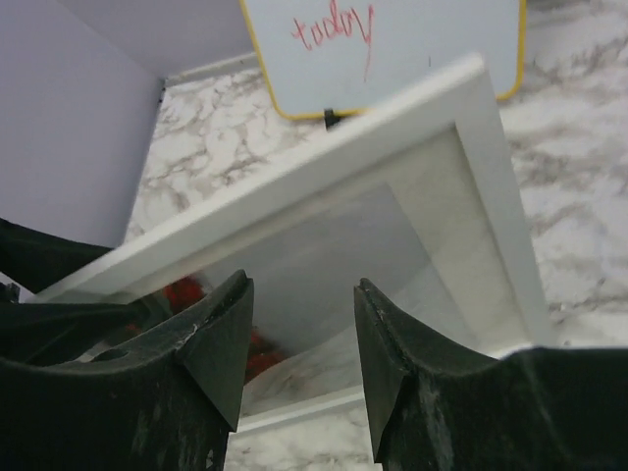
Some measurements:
### distance camera the spot at <206, 408>
I need it in cm. No need to be exact.
10 centimeters.

### Compute the depth of the spot at <187, 382> in camera coordinates. I need it in cm. No need to be exact.
8 centimeters.

### Which object lies further away from the lens, the spot at <601, 91> or the spot at <431, 296>?
The spot at <601, 91>.

### Which is farther out, the spot at <488, 245> or the spot at <186, 354>?
The spot at <488, 245>.

### Compute the norm of the vector from the spot at <431, 296> to the spot at <187, 382>. I need it in cm. No need to be exact.
26 centimeters.

### How far is it from the spot at <612, 21> over to the spot at <186, 354> in cm? No need to be exact.
61 centimeters.

### Tell me the distance between the spot at <488, 245> and the spot at <601, 91>. I need it in cm. No need to be exact.
33 centimeters.

